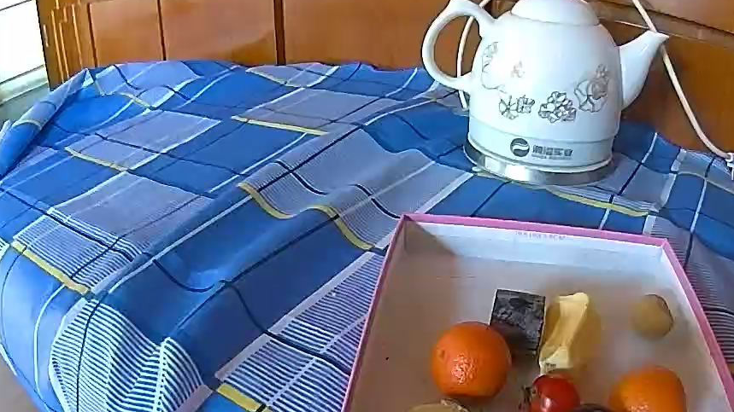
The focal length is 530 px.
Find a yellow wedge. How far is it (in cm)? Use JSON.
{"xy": [566, 329], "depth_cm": 25.7}
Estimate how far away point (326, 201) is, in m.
0.395
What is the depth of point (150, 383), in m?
0.255
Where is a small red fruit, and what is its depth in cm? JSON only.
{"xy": [552, 399], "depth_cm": 23.5}
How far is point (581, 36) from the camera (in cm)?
41.0
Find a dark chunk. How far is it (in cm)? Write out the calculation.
Location: (518, 318)
Edge pixels: (491, 315), (543, 327)
Span in pixels = sqrt((543 - 491)^2 + (327 - 315)^2) = 53 px
Physical span ≈ 2.8 cm
Depth = focal length * physical span / span in pixels = 530 * 2.8 / 53 = 28.0 cm
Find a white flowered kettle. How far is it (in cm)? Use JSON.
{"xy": [543, 90], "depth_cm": 42.2}
